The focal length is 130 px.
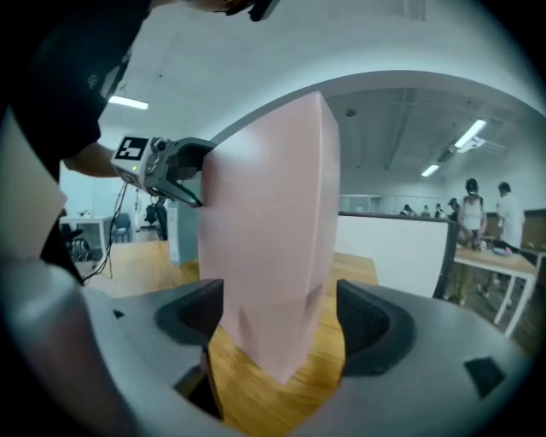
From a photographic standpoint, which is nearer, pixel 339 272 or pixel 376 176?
pixel 339 272

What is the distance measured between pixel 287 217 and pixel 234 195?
0.264 ft

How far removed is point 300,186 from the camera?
3.28 inches

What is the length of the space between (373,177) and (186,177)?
6409 mm

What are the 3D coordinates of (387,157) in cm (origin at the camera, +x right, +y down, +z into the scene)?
(407.6, -222.0, 366.4)

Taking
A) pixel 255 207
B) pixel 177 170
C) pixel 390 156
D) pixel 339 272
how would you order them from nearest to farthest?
pixel 255 207, pixel 177 170, pixel 339 272, pixel 390 156

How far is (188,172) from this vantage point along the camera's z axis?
23.6 centimetres

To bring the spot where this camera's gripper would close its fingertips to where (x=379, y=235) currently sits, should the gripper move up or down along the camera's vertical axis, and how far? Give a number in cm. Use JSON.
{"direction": "down", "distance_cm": 5.3}

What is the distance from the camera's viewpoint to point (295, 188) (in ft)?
0.28

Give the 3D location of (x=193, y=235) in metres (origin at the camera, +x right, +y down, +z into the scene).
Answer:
(-0.344, 0.077, 0.459)

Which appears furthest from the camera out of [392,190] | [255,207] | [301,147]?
[392,190]

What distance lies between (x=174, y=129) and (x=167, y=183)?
4.14 metres

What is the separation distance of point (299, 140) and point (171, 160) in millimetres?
241

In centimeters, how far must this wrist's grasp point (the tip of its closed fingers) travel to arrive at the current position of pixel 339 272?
47.1

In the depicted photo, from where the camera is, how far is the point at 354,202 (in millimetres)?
5420

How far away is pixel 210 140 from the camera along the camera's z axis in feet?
6.15

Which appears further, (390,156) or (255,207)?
(390,156)

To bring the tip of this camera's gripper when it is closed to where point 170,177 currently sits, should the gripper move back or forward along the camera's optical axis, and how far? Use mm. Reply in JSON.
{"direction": "forward", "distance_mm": 75}

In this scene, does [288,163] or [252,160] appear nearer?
[288,163]

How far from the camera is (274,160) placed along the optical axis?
9.8cm

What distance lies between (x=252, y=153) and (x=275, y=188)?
0.06 m

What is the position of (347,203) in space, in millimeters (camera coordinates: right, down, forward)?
(3264, -631, 5608)

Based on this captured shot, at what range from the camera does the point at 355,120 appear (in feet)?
8.52

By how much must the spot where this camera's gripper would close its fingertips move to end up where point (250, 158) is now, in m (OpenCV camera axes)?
(-0.022, -0.114, 0.019)

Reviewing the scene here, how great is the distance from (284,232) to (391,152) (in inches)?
220.04

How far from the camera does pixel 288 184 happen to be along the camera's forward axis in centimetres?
9.0

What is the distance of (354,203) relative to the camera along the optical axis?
542.1cm
